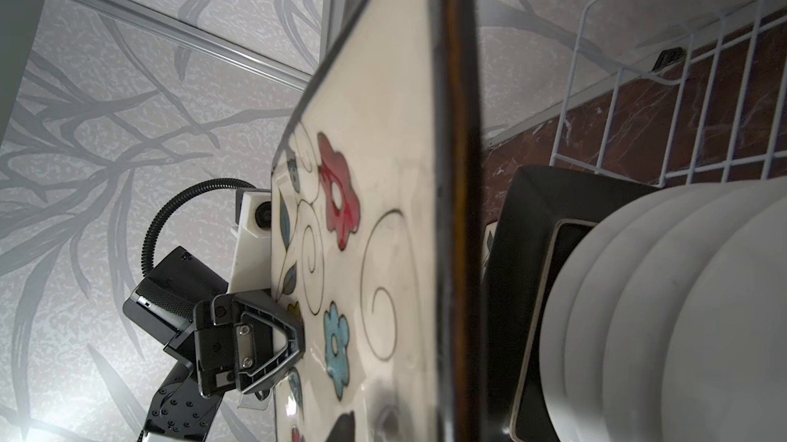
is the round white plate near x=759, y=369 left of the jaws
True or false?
false

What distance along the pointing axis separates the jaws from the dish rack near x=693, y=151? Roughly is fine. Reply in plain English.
Close to 253mm.

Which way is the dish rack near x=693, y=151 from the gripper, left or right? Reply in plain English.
I'd say right.

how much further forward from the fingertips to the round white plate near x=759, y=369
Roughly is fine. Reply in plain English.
22mm from the fingertips.

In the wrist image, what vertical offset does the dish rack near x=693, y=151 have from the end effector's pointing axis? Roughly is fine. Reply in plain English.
Jog 24mm up.

